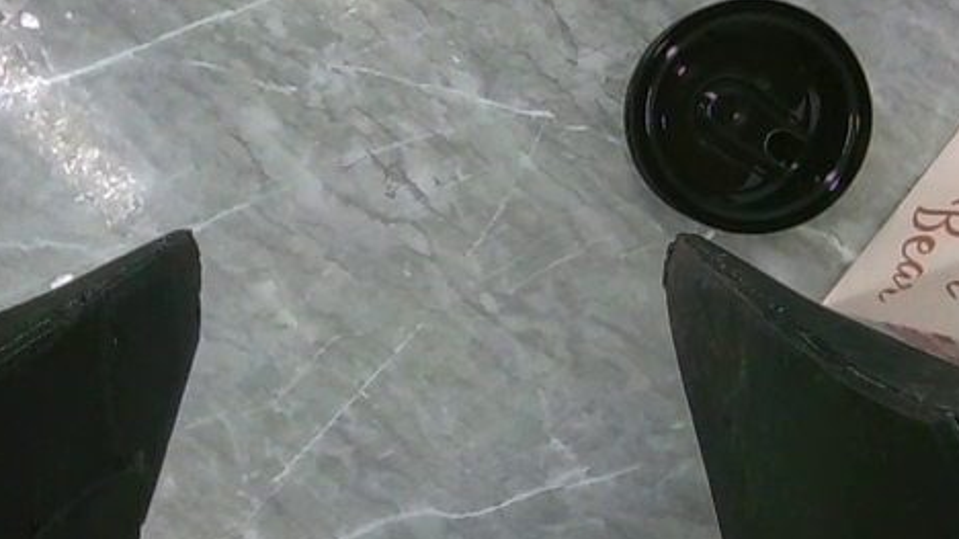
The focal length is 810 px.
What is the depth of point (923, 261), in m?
0.317
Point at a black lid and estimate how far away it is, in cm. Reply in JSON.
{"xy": [748, 97], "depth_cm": 32.2}
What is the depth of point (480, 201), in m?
0.334
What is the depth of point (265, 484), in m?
0.326
